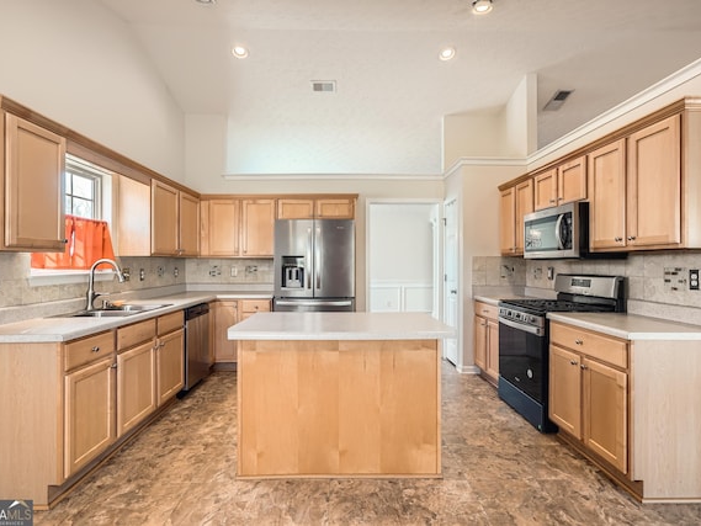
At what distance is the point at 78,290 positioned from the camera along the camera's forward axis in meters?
3.03

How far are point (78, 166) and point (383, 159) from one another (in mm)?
3837

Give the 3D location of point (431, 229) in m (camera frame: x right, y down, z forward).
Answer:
(1.60, -0.66, 7.65)

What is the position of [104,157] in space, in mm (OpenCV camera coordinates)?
(-1843, -793, 2892)

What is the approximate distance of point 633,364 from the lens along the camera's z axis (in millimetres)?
2070

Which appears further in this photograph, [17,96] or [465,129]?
[465,129]

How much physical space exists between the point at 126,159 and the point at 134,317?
1.33 metres

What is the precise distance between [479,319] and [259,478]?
2.88 metres

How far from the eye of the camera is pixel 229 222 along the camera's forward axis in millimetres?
4883

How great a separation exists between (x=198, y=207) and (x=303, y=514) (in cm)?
392

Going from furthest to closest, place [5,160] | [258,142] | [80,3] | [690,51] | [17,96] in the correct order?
[258,142] > [690,51] > [80,3] > [17,96] > [5,160]

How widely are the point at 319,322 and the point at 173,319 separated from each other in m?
1.69

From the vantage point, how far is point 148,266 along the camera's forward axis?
413 cm

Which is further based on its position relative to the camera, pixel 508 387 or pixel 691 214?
pixel 508 387

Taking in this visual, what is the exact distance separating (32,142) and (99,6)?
6.61 ft

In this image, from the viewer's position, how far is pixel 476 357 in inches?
172

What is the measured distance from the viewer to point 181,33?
393cm

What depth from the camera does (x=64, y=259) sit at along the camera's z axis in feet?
9.51

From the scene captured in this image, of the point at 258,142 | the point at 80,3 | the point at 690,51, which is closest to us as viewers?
the point at 80,3

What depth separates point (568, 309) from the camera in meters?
2.96

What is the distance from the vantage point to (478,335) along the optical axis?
4292mm

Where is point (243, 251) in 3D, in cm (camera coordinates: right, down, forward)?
(-135, -14, 488)

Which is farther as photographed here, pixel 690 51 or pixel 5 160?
pixel 690 51
